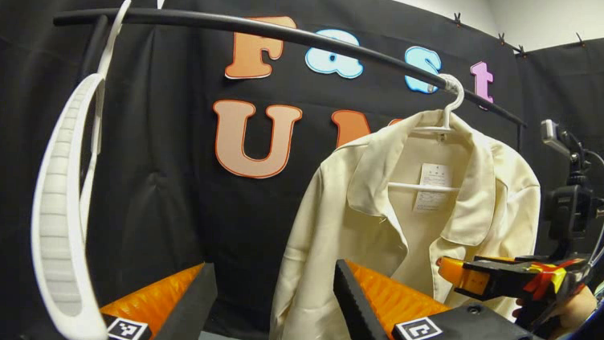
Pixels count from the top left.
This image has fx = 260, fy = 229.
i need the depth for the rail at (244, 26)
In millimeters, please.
202
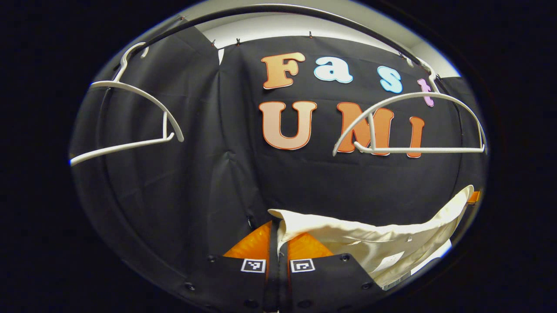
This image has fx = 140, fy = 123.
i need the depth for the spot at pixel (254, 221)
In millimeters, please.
1013
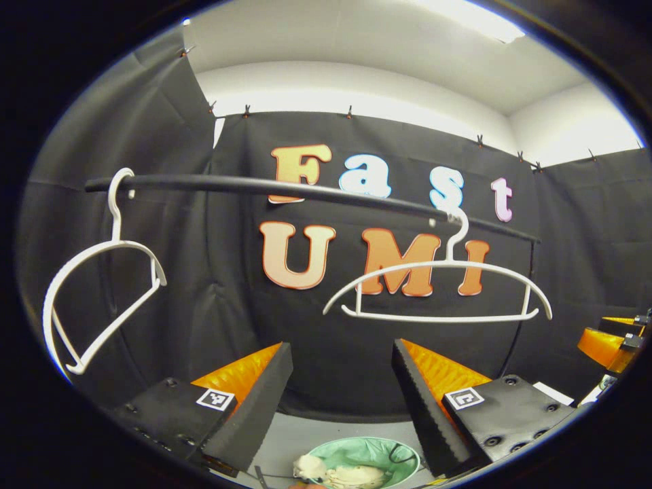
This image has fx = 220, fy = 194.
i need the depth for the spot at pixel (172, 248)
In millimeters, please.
692
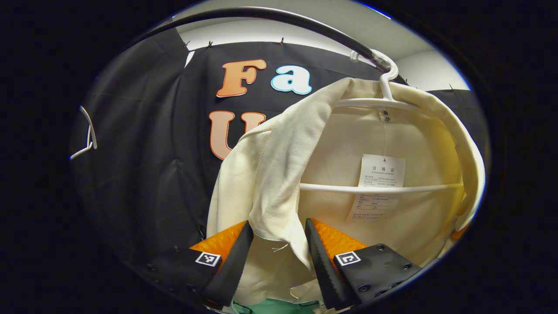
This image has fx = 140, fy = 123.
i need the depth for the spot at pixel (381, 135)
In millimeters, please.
106
